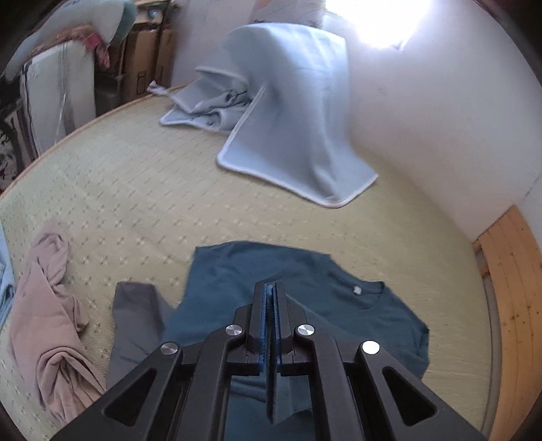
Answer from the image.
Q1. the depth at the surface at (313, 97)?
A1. 0.48 m

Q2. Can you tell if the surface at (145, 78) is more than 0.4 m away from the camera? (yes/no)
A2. yes

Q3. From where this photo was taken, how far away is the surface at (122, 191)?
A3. 0.35 m

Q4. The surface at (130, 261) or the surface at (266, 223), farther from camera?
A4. the surface at (266, 223)

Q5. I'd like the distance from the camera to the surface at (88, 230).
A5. 0.28 m

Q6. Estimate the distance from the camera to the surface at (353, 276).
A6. 0.39 m

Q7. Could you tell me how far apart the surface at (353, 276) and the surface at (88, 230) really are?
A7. 0.52 m

